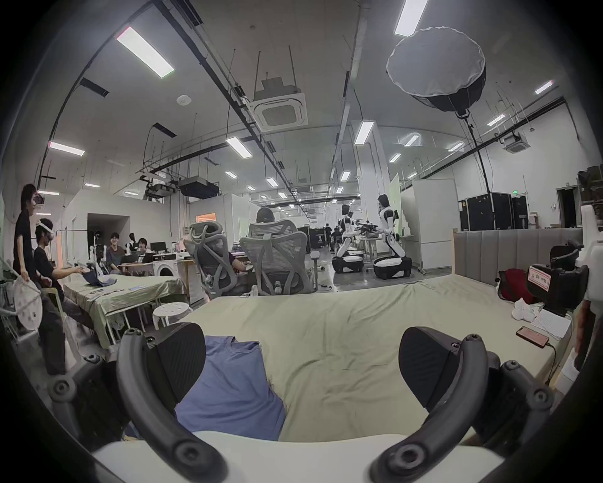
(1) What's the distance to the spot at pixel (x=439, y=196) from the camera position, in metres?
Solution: 2.689 metres
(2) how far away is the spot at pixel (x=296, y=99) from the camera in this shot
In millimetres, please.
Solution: 2449 millimetres
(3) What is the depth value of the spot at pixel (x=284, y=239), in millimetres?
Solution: 1171 millimetres
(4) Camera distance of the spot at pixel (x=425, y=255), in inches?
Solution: 112.5 inches
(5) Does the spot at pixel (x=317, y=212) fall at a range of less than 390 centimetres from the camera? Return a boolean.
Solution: false
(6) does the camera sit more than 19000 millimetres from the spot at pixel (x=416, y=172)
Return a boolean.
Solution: false
